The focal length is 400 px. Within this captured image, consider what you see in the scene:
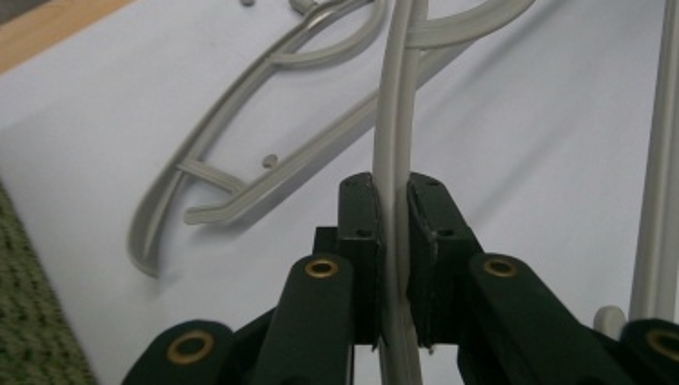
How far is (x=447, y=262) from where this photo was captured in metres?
0.072

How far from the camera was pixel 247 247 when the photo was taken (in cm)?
23.5

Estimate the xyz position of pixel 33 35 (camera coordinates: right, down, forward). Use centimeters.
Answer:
(-27.1, -13.9, 35.0)

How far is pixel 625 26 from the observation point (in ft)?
0.956

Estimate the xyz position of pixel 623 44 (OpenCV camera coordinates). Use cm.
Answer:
(21.2, -11.0, 28.4)

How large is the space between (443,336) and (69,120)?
0.314 meters

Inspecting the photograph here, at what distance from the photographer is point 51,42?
34.1 centimetres

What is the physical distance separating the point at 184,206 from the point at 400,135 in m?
0.195

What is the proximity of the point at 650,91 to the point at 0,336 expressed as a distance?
15.53 inches

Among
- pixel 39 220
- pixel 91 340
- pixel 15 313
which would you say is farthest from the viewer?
pixel 39 220

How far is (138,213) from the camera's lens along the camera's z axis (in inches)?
9.01

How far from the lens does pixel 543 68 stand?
28.0 centimetres

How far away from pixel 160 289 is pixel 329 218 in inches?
4.12

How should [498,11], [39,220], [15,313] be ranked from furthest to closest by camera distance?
[39,220]
[15,313]
[498,11]

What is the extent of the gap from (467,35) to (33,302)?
240 millimetres

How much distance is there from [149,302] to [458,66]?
0.256m

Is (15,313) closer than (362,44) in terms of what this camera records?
Yes

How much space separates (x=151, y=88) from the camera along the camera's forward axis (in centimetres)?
29.7

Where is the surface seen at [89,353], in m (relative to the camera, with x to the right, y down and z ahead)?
(-0.133, 0.086, 0.214)

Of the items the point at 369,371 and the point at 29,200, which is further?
the point at 29,200

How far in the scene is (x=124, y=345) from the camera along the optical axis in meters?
0.215

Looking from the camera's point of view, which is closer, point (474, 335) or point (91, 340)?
point (474, 335)

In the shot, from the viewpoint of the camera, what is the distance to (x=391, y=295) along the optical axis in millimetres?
84
